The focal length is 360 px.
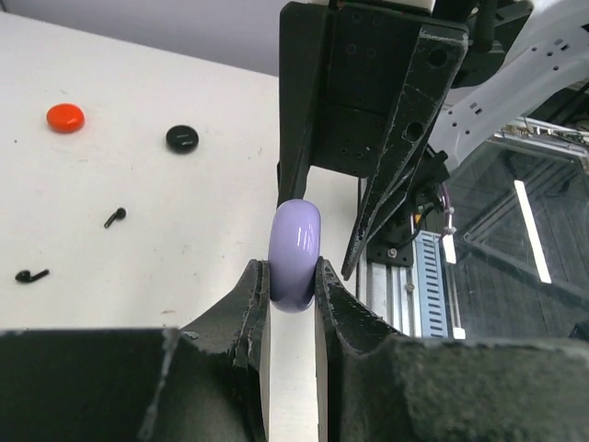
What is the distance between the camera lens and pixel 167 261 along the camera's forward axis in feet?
1.514

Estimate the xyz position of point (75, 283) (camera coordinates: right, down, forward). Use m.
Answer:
(-0.262, 0.070, 0.425)

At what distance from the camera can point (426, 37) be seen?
0.502ft

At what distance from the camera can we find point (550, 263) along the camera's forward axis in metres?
0.591

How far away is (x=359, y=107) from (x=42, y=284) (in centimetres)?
41.8

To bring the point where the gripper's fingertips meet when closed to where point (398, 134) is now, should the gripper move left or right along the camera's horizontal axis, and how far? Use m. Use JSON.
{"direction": "right", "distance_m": 0.050}

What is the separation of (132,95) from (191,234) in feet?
0.945

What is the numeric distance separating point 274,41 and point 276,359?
1.858 ft

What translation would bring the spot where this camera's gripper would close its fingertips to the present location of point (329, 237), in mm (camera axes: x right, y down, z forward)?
(51, 0, 380)

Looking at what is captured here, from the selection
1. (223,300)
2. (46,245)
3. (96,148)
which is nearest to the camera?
(223,300)

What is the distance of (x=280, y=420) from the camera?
15.43 inches

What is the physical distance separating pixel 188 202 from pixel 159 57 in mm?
330

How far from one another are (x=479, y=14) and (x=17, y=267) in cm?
52.9

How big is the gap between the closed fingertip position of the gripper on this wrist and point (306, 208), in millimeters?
25

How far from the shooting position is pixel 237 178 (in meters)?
0.553

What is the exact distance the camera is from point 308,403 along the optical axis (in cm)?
40.6

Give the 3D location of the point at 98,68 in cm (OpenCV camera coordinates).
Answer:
(-34.1, -27.0, 61.8)

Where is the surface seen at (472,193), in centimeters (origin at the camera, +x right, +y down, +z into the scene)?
(31.8, -5.5, 64.2)

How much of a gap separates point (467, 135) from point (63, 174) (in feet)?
1.758

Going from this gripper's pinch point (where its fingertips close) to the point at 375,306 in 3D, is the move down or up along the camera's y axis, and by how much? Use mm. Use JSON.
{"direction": "down", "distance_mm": 92}

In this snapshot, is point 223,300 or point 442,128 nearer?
point 223,300

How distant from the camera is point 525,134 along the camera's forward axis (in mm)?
758

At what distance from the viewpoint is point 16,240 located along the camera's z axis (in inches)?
17.23

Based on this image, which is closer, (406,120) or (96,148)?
(406,120)

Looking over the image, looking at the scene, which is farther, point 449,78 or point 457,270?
point 457,270

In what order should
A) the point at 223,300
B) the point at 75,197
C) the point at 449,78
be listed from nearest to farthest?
the point at 223,300 → the point at 449,78 → the point at 75,197

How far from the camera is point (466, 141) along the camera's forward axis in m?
0.433
